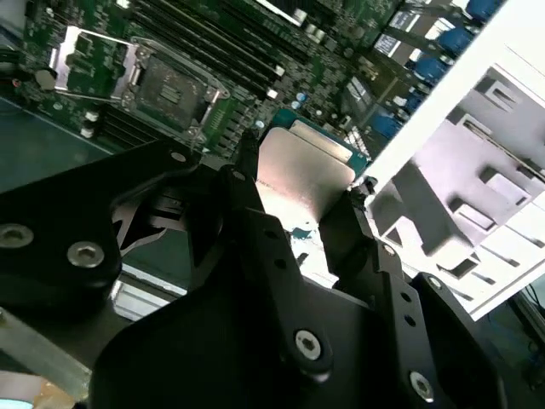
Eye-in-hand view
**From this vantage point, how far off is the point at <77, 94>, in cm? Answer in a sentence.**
The point at <77, 94> lies at roughly 29.8 centimeters from the camera.

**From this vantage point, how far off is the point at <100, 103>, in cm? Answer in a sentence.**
Relative to the camera, the point at <100, 103> sits at a depth of 34.4 centimeters.

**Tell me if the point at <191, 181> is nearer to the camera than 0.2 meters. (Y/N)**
Y

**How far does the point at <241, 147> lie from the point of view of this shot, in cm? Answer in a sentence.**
The z-distance from the camera to the point at <241, 147> is 13.3 centimeters.

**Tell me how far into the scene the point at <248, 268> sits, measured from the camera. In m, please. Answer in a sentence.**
The range from the camera to the point at <248, 268> is 0.077 meters.

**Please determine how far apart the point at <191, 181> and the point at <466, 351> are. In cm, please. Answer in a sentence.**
The segment joining the point at <191, 181> and the point at <466, 351> has a length of 9.2 centimeters.

